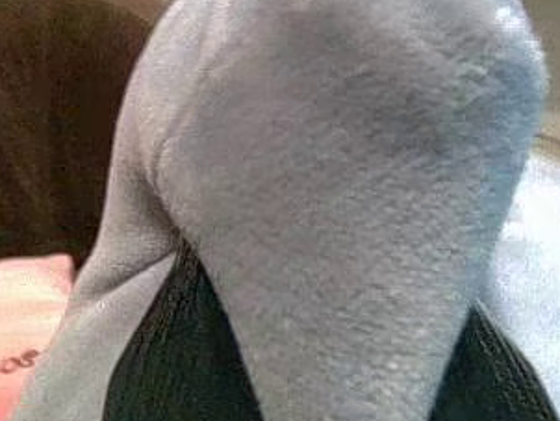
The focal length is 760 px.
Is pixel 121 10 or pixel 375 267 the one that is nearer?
pixel 375 267

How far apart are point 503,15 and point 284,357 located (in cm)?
3.2

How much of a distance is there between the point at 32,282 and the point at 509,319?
2.100 ft

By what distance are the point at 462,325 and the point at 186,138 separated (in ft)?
0.093

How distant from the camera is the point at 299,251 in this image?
0.203 feet

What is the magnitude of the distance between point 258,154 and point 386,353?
0.73 inches

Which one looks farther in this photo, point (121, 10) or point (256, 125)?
point (121, 10)

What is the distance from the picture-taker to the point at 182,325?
6.7cm

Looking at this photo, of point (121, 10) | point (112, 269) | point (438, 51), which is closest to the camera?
point (438, 51)

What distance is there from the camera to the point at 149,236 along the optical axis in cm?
10.5

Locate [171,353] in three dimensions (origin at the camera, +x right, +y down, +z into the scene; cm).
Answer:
(-0.9, 1.2, 6.4)

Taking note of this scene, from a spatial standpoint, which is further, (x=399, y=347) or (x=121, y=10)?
(x=121, y=10)

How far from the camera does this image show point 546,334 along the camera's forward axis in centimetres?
10.3

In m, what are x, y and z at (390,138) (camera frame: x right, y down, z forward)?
(0.009, -0.006, 0.060)

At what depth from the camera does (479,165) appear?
6.2 centimetres

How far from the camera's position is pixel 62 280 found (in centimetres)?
71.5

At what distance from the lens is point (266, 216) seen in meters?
0.063

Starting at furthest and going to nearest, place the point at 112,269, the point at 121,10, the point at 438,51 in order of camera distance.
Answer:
the point at 121,10, the point at 112,269, the point at 438,51

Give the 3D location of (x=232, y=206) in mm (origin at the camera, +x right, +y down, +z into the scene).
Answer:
(-4, 0, 64)

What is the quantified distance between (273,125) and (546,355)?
0.058 m

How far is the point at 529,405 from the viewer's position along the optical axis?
0.064 meters

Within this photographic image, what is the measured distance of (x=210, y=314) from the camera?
6.7cm
